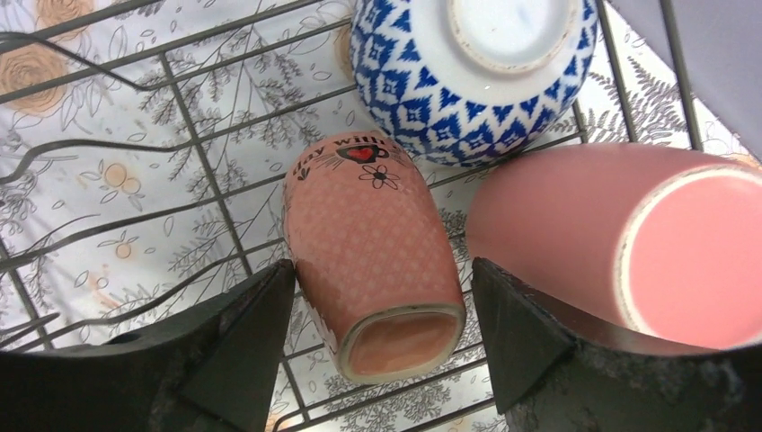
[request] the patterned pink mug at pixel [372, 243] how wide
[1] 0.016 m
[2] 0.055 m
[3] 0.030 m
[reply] 2
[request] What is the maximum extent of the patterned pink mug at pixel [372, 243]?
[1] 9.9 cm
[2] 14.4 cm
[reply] 1
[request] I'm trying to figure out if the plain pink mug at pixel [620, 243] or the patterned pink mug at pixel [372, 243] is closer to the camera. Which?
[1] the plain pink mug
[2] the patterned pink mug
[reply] 1
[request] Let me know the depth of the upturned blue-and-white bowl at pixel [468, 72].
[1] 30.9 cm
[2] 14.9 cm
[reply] 2
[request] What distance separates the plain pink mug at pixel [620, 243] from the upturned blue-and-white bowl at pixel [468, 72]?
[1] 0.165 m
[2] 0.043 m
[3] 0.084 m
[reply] 3
